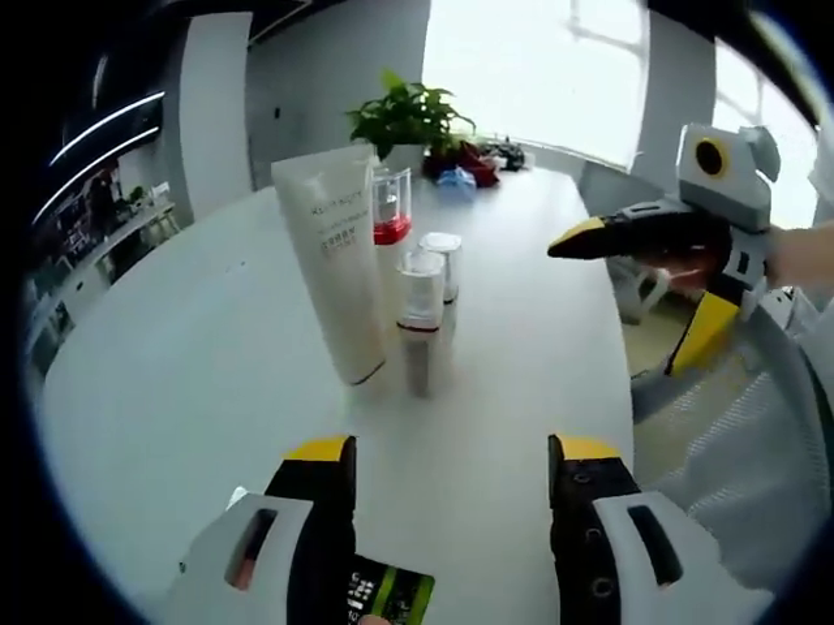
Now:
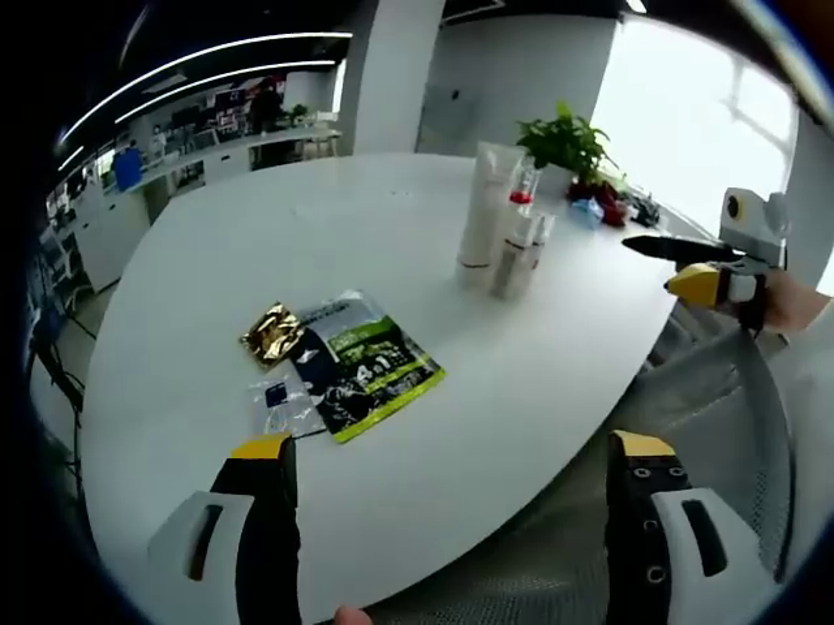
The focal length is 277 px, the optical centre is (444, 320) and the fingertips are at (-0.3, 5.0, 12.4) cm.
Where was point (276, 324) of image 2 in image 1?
out of view
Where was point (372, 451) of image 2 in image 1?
out of view
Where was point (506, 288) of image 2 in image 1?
[429, 385]
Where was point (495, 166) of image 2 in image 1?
[327, 197]
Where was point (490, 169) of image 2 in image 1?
[321, 212]
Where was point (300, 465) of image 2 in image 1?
out of view
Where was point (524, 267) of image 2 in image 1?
[444, 350]
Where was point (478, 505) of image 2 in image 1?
out of view
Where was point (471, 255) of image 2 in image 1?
[353, 370]
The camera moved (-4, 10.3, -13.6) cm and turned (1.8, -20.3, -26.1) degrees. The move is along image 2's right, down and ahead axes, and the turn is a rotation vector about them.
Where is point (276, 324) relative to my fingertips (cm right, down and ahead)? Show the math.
Match in image 1: out of view, so can't triangulate
Estimated depth ≈ 25.1 cm
Right of the camera ≈ -17.6 cm
Down from the camera ≈ 0.4 cm
Offset = (right, down, depth) - fingertips = (-17.6, 0.4, 25.1) - (-0.3, 5.0, 12.4) = (-17.3, -4.6, 12.7) cm
Would the fingertips close on that exact spot? no
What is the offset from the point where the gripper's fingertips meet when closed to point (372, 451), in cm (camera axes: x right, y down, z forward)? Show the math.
Match in image 1: out of view, so can't triangulate
Estimated depth ≈ 19.0 cm
Right of the camera ≈ -5.6 cm
Down from the camera ≈ 10.0 cm
Offset = (right, down, depth) - fingertips = (-5.6, 10.0, 19.0) - (-0.3, 5.0, 12.4) = (-5.3, 5.0, 6.6) cm
Would the fingertips close on that exact spot? no
